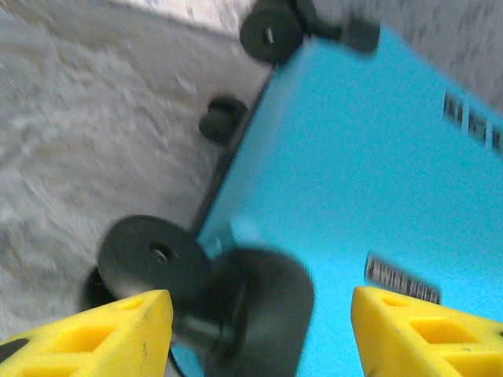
### Select right or left: which side of the black wheel at 271,34 is the label sticker at 383,274 on in the image?
[a] left [b] right
[b]

### Suppose the gripper extends 10 centimetres forward. Do the fingertips end up short of the point level with the black wheel at 271,34?
[a] Yes [b] No
[a]

### Using the black wheel at 271,34 as the origin, is the label sticker at 383,274 up or down along the image's vertical axis?
[a] down [b] up
[a]

### i need to know: does the label sticker at 383,274 go farther from the camera or closer to the camera when it's moved to the black wheel at 271,34?
[a] closer [b] farther
[b]

